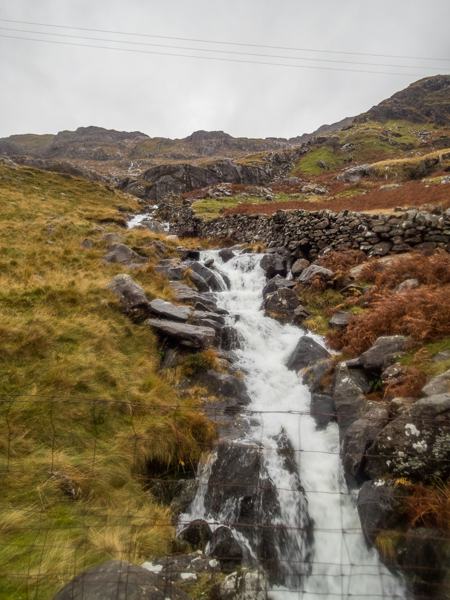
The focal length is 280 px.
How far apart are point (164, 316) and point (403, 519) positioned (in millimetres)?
8181

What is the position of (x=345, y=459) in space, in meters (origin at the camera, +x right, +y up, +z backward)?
(2.31, -3.06, -5.37)

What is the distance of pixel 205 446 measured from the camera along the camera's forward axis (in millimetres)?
5938

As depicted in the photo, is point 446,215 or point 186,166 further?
point 186,166

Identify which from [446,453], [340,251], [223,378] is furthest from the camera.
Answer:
[340,251]

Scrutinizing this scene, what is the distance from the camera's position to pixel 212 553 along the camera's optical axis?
14.3 ft

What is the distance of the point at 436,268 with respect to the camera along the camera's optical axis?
9344 millimetres

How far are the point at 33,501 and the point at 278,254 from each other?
15418 millimetres

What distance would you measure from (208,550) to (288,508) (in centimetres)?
167

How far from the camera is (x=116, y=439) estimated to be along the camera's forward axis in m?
5.42

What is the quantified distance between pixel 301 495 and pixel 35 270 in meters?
11.7

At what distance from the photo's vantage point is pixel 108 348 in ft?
25.4

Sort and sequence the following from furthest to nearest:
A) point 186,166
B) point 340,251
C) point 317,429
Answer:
point 186,166
point 340,251
point 317,429

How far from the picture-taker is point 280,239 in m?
18.3

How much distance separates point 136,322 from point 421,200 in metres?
17.3

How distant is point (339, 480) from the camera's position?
18.0 ft

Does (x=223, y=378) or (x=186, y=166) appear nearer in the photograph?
(x=223, y=378)

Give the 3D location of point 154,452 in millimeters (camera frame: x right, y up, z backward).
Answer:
(-1373, -2965, -5418)

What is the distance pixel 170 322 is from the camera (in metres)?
9.59

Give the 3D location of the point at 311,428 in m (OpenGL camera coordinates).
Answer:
(2.14, -3.20, -6.94)

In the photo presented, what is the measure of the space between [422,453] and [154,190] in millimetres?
54431

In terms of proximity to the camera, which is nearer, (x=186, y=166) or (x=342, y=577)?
(x=342, y=577)

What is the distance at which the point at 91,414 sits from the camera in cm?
568
